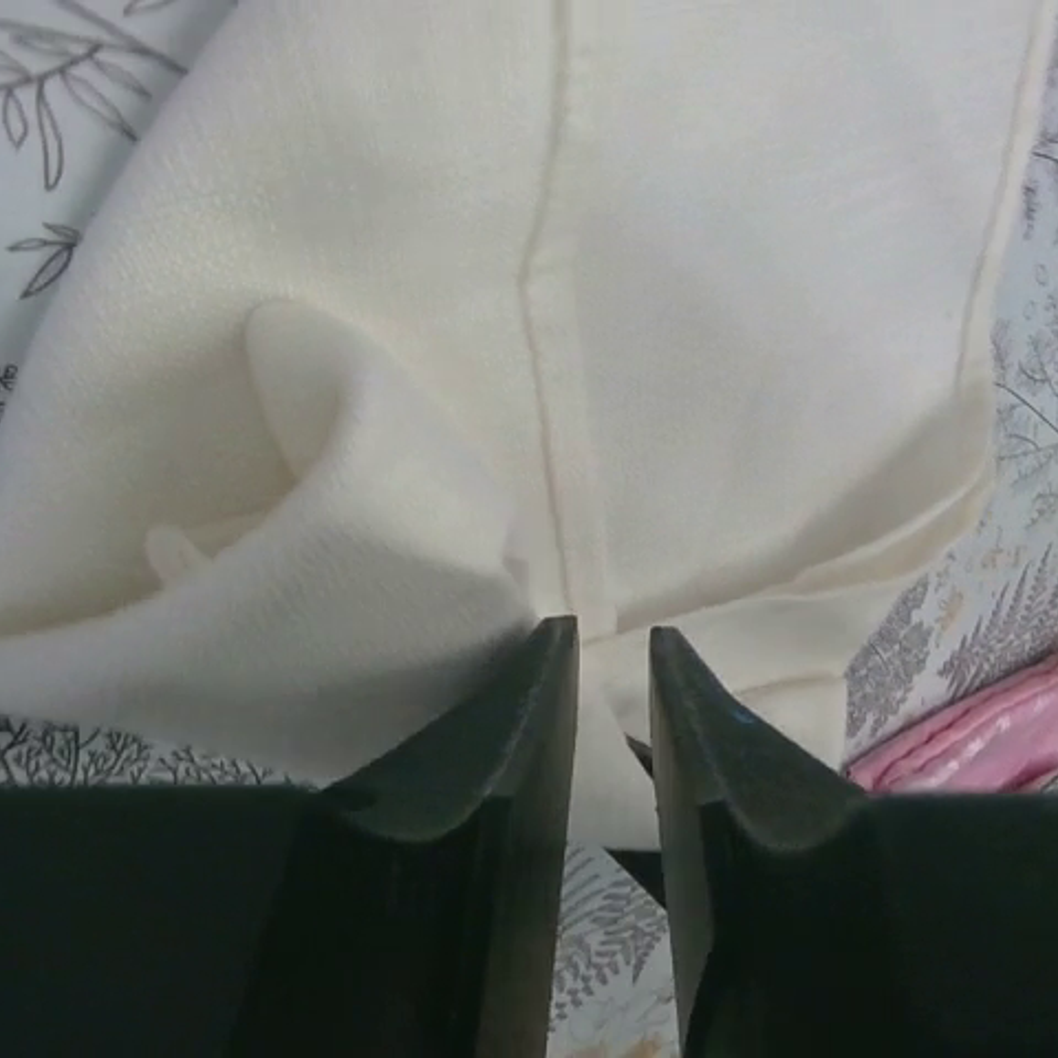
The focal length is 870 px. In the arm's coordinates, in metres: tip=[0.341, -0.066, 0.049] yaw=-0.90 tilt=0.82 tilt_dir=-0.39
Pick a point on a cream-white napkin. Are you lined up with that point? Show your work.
Cream-white napkin: at (474, 318)
Spot straight below the gripper: (523, 585)
Offset right in the image ≈ -0.004 m
Offset up in the image ≈ 0.051 m
Image right, in the arm's axes = (cos(yaw), sin(yaw)) = (cos(-0.90), sin(-0.90)) = (0.622, -0.783)
Image up, in the arm's axes = (-sin(yaw), cos(yaw)) = (0.783, 0.622)
Move = offset right × image right + offset up × image up = -0.004 × (0.622, -0.783) + 0.051 × (0.783, 0.622) = (0.037, 0.035) m
Goal = tip + move = (0.341, -0.066) + (0.037, 0.035) = (0.378, -0.031) m
Length of the move = √(0.037² + 0.035²) = 0.051 m
Lined up (within 0.02 m)? 0.051 ≥ 0.02, so no
